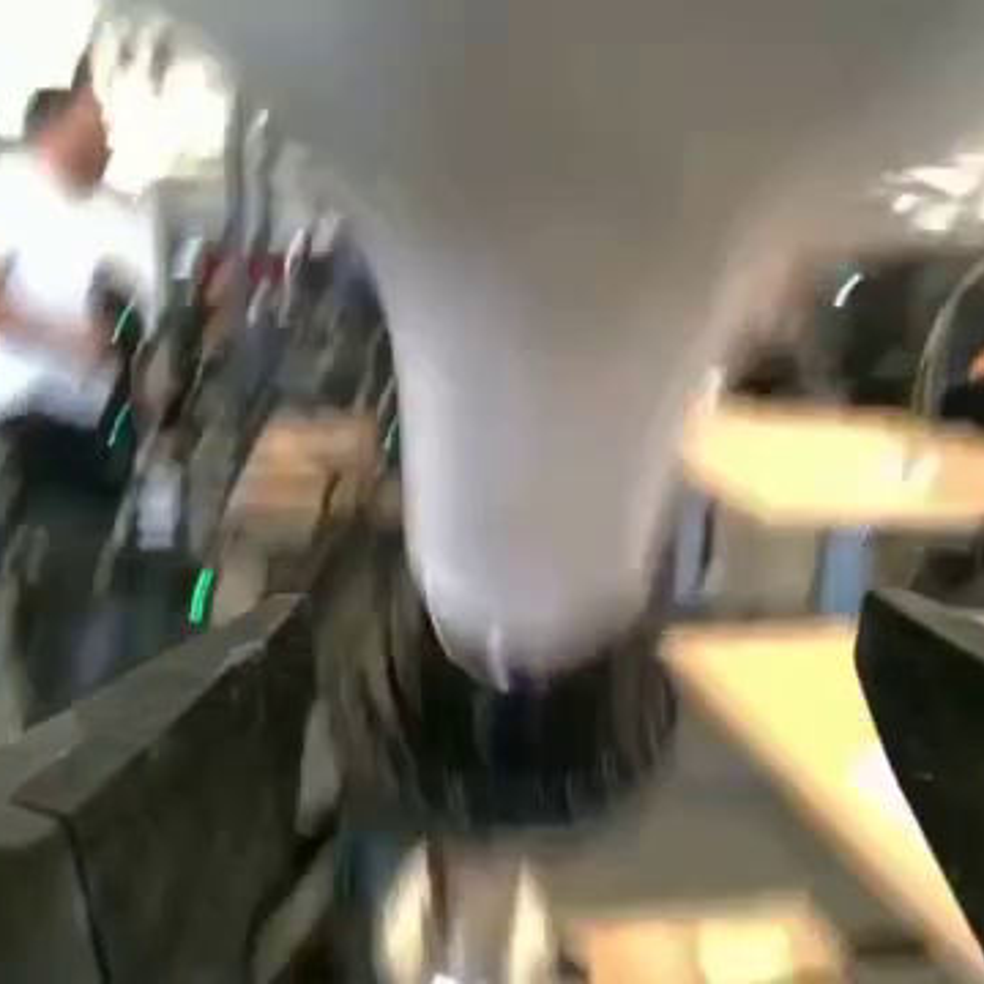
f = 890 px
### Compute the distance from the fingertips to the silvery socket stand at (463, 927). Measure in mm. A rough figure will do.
110mm

